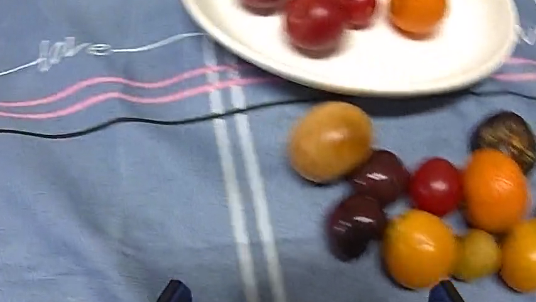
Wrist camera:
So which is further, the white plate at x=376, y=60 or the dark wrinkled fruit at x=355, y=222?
I'd go with the white plate.
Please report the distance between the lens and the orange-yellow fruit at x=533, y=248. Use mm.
It's roughly 171 millimetres from the lens.
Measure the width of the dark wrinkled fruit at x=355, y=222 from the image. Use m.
roughly 0.032 metres
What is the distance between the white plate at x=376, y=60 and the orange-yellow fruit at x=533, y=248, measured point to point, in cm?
Estimated: 15.2 centimetres.
